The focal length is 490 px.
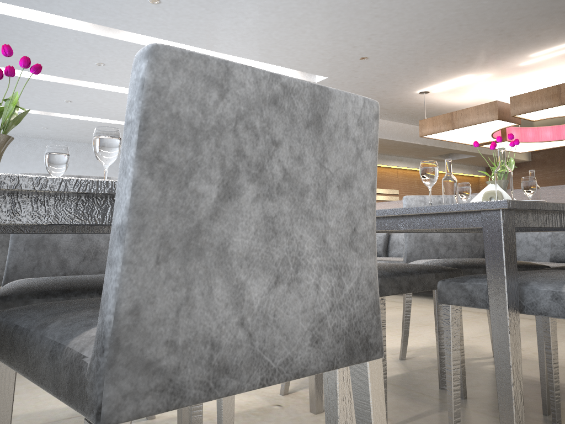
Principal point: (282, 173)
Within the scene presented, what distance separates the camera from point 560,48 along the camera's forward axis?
5.08m

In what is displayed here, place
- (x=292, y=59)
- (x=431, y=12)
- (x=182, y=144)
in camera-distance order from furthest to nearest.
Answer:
(x=292, y=59) → (x=431, y=12) → (x=182, y=144)

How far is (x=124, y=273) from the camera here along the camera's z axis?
482 millimetres

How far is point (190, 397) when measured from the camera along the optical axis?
1.69 feet

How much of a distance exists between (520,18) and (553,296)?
158 inches

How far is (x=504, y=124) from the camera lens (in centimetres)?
589

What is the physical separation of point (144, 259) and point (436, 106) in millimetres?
7276

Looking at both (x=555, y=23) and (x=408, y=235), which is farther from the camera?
(x=555, y=23)

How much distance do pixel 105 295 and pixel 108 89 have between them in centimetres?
633

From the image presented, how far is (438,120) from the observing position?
6.28 m

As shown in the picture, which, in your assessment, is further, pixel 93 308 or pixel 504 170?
pixel 504 170

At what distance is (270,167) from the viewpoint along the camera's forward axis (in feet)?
1.96

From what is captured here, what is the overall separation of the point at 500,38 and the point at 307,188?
16.0 feet

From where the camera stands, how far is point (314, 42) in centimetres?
486

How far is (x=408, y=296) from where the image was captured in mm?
2251

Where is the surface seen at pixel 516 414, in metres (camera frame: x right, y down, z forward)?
(0.49, 0.51, 1.03)

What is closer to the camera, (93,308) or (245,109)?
(245,109)

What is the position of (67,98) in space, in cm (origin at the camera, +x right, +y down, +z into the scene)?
(-294, -103, 667)

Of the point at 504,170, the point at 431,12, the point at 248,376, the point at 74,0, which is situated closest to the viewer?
the point at 248,376

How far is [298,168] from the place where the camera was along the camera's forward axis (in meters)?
0.63

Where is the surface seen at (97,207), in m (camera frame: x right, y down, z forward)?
(-0.25, 0.05, 0.67)

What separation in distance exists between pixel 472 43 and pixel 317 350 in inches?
194

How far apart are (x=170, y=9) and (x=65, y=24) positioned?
1094 mm
